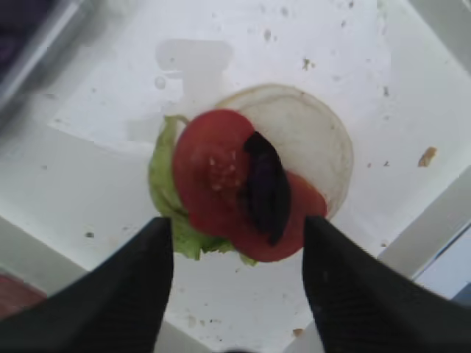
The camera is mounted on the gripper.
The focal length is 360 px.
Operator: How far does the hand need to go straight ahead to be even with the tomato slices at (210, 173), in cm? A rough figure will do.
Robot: roughly 6 cm
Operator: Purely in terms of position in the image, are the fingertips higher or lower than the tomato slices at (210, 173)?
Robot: lower
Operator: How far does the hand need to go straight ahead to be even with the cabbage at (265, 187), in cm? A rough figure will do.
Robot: roughly 5 cm
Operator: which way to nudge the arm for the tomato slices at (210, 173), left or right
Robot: left
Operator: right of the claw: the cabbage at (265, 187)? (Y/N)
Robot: Y
